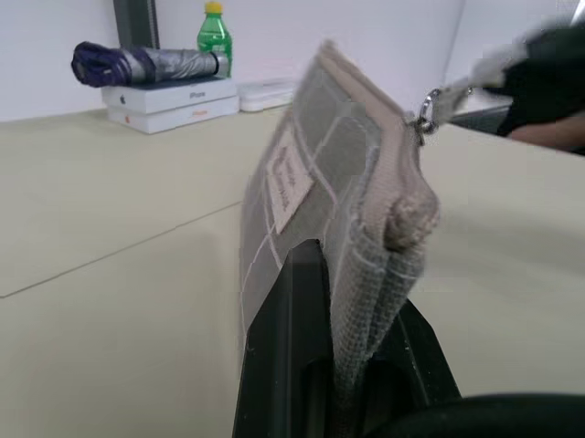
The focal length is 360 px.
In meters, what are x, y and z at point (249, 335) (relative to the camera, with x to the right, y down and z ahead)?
(-0.008, 0.021, 0.067)

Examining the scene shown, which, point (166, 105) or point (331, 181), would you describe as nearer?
point (331, 181)

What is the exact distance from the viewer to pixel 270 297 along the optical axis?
0.071 metres

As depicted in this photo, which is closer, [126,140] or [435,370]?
[435,370]

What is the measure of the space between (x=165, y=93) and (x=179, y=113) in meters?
0.034

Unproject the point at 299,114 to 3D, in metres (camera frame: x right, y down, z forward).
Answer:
(0.003, -0.050, 0.170)

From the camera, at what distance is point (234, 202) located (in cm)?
32.7

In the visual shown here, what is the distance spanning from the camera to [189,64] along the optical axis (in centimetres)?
53.1

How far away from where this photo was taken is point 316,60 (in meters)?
0.179

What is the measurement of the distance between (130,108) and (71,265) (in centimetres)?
29.7

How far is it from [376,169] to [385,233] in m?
0.020

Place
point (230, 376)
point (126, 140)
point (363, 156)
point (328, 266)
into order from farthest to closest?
point (126, 140)
point (230, 376)
point (363, 156)
point (328, 266)

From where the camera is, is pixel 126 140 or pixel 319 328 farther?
pixel 126 140

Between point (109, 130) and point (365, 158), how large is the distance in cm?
47.2

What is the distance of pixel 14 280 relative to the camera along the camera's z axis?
0.729ft

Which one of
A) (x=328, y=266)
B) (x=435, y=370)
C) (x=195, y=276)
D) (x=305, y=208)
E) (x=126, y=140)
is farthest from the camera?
(x=126, y=140)

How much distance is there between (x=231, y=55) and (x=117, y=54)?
0.750ft

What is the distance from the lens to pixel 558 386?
0.573 ft

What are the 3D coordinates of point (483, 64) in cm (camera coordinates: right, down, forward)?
(8.2, -6.7, 15.3)

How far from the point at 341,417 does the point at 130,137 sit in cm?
47.5

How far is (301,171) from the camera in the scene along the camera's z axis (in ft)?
0.474

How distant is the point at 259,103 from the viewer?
23.86 inches

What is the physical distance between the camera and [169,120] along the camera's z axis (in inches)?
19.19
